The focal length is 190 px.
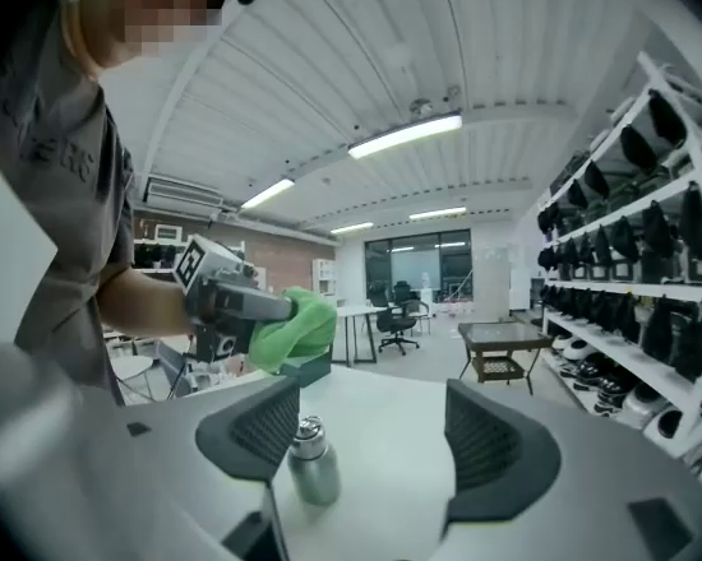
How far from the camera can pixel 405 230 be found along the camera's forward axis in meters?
5.017

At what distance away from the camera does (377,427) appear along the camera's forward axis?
372 millimetres

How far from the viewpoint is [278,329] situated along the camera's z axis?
0.626 feet

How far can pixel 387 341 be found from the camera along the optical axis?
3112 millimetres

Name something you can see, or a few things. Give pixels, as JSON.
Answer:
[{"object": "small metal bottle", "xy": [313, 458]}]

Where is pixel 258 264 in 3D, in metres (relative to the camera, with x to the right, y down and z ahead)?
(-2.263, -0.394, 4.528)

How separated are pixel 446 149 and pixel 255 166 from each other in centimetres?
285.7

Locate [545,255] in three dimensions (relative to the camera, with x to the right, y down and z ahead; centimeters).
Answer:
(205.6, -28.7, 145.8)

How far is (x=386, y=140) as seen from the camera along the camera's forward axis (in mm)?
1749

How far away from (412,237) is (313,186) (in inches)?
113.22

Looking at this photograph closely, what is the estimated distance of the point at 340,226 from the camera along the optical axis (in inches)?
209.91

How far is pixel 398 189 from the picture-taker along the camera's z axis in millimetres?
3622

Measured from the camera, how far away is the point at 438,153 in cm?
238.9

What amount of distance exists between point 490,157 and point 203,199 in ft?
15.896

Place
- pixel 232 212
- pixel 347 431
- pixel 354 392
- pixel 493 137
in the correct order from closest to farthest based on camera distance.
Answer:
pixel 347 431 < pixel 354 392 < pixel 493 137 < pixel 232 212

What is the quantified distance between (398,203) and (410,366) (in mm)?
3367

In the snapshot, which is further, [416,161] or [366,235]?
[366,235]

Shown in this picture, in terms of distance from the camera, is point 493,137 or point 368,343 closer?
point 493,137
